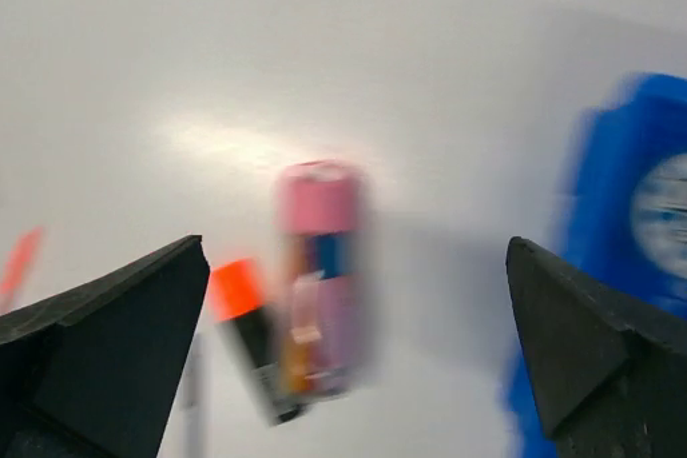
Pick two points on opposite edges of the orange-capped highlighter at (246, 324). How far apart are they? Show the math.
Real span ~ 10.3 cm
Endpoints: (227, 265), (278, 422)
Span in pixels = sqrt((278 - 227)**2 + (422 - 265)**2) = 165 px
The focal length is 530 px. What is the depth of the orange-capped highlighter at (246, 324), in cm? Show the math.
Distance = focal length * real span / span in pixels = 530 * 10.3 / 165 = 33.1 cm
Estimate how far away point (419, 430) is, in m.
0.32
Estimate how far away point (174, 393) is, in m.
0.13
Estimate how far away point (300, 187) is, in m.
0.30
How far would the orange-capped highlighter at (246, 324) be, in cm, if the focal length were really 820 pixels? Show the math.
Distance = focal length * real span / span in pixels = 820 * 10.3 / 165 = 51.2 cm
